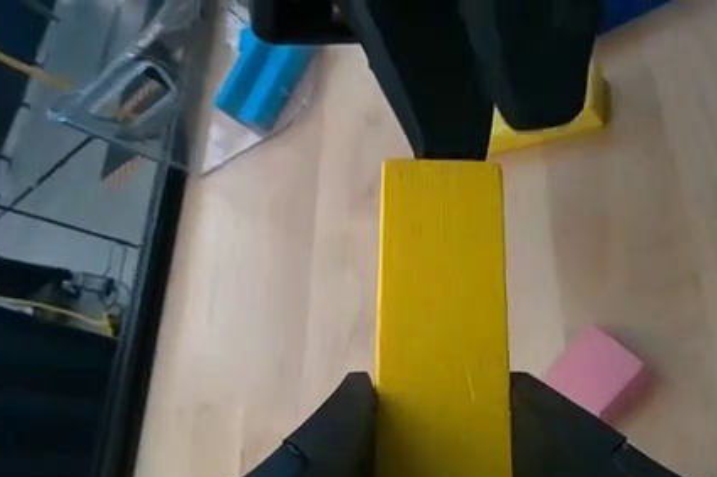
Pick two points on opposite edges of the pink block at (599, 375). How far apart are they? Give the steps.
Physical span ≈ 2.7 cm
Opposite edges: (566, 350), (632, 399)
Span in the image = √((632 − 566)² + (399 − 350)²) = 82 px
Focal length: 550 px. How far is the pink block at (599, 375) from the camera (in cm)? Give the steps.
Depth = focal length × physical span / span in the image = 550 × 2.7 / 82 = 18.1 cm
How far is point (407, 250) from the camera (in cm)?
10.4
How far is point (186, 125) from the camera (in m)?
0.465
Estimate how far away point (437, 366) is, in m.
0.097
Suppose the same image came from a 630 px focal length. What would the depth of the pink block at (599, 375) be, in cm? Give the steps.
Depth = focal length × physical span / span in the image = 630 × 2.7 / 82 = 20.7 cm
